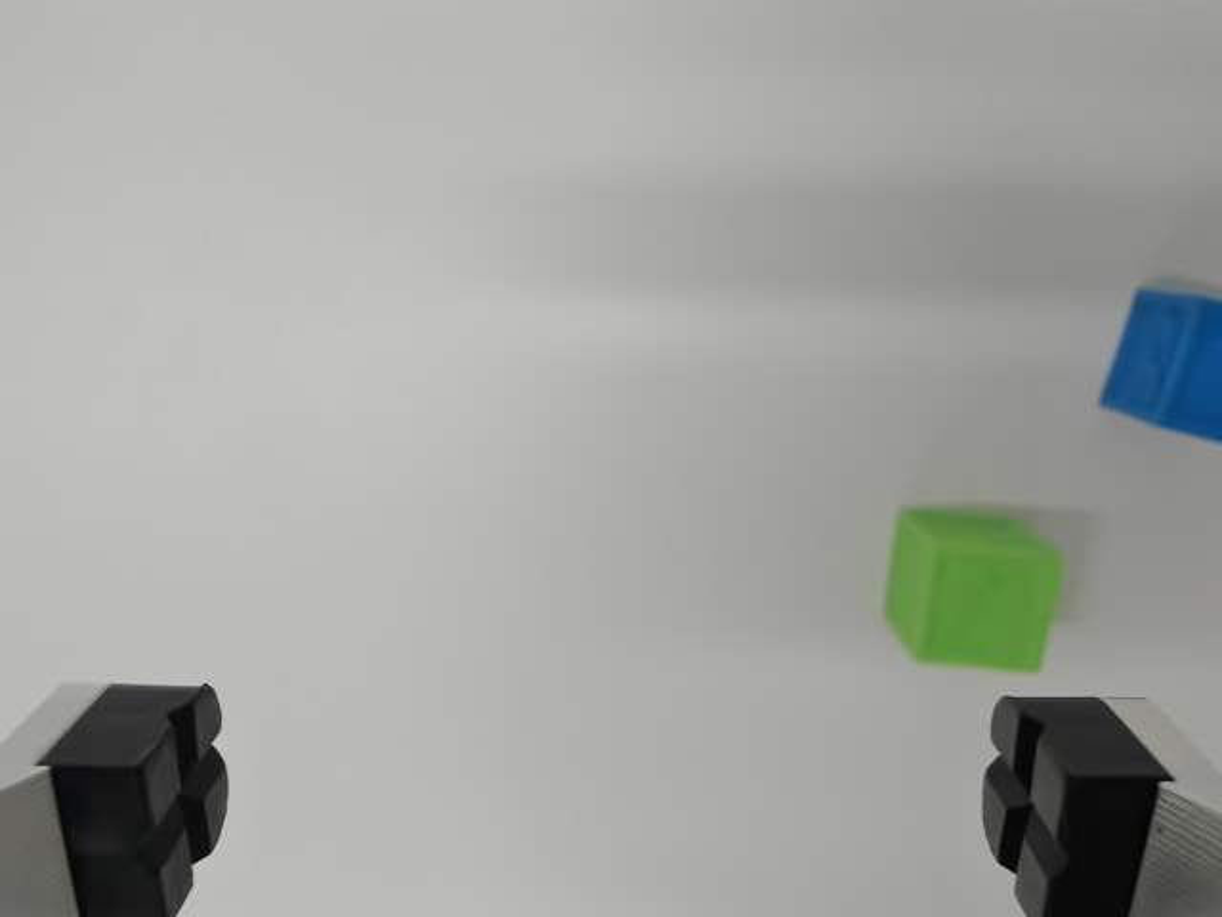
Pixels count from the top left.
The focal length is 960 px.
Would a ruler show the green cube at (974, 574) as wider than 4 cm?
Answer:
yes
